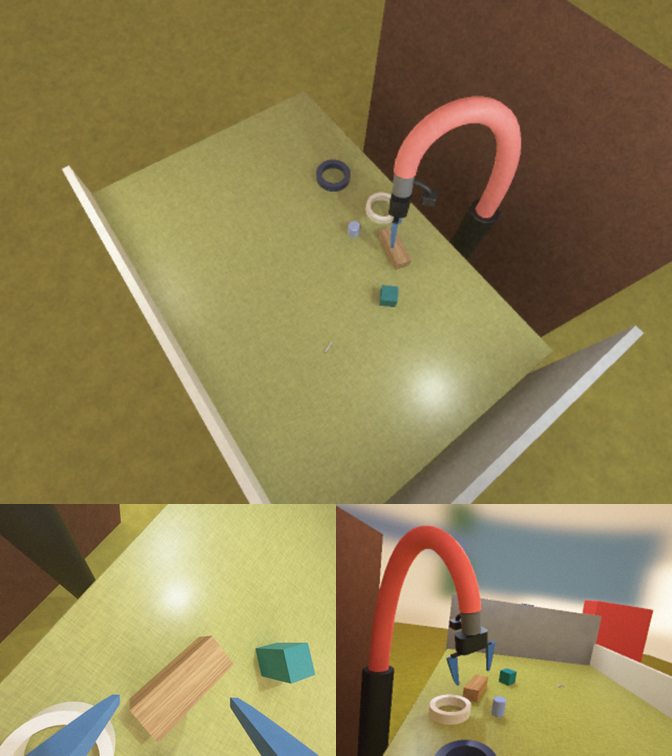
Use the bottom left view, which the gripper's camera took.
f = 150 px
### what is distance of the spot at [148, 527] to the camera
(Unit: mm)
About 205 millimeters

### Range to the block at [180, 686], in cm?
About 16.1 centimeters

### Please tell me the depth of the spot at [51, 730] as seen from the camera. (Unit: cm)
About 15.9 centimeters

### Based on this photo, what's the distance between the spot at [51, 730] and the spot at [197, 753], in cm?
About 17.6 centimeters

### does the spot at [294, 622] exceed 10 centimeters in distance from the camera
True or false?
True

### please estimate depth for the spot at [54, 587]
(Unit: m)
About 0.695 meters

